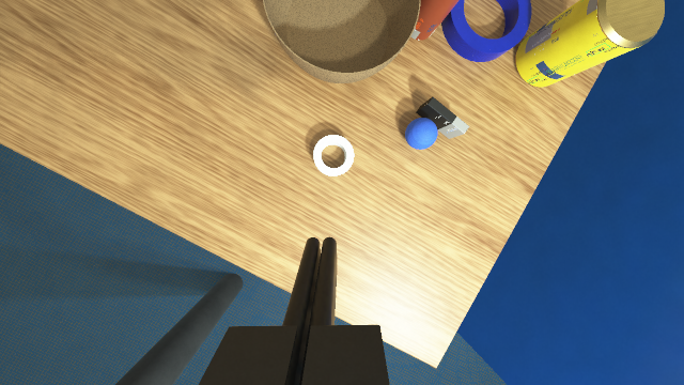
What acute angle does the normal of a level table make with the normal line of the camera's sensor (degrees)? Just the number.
6
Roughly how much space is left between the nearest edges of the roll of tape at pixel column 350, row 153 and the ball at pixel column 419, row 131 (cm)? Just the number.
7
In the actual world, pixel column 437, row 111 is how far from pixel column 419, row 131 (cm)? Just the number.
3
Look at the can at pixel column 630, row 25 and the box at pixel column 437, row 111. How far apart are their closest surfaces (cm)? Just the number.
12
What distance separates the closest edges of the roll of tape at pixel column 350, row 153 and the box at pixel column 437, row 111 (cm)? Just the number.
10
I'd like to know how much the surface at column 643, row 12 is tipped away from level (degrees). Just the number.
0
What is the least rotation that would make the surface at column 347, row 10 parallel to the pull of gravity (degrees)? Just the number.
90
